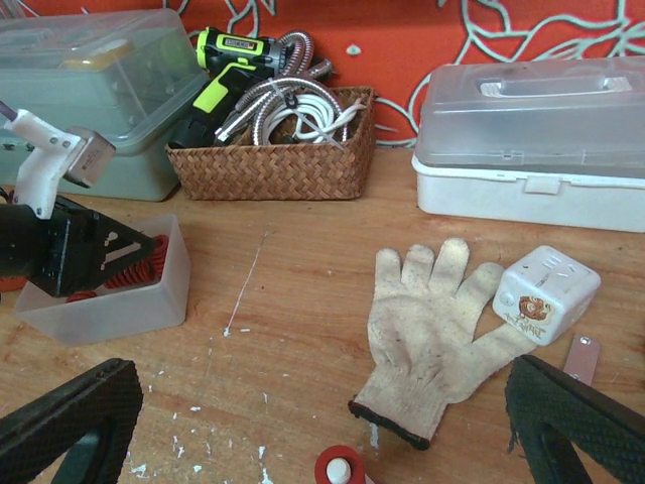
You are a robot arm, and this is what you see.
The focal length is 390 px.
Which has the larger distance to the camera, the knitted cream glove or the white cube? knitted cream glove
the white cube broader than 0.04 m yes
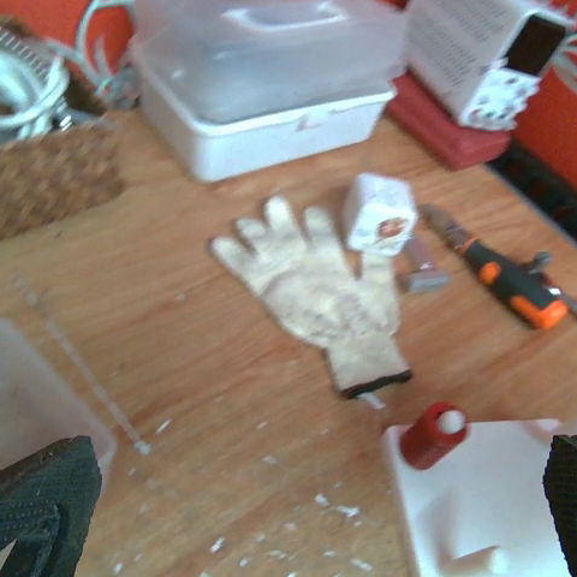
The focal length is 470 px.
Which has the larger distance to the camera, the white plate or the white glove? white glove
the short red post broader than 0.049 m no
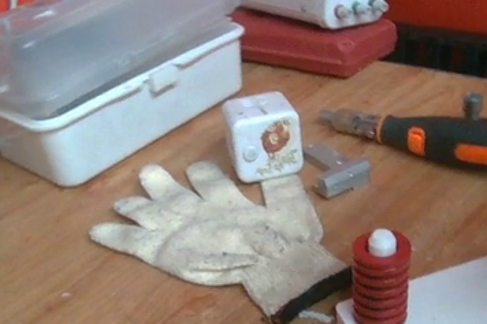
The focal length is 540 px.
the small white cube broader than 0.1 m no
